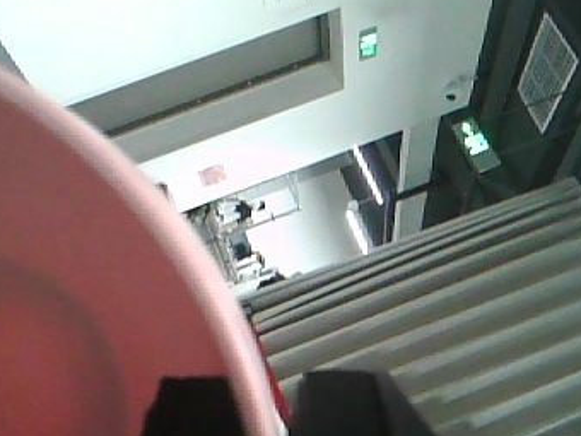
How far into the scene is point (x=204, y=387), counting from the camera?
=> 11 centimetres.
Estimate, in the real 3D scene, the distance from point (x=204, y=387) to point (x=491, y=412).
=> 308 centimetres.
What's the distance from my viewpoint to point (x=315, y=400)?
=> 11 centimetres.
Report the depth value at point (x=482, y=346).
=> 313 centimetres.
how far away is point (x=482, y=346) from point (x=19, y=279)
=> 310 centimetres.
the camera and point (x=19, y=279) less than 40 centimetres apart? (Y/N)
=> Y.
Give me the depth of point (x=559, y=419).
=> 301 centimetres.
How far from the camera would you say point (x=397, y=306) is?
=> 325 centimetres.
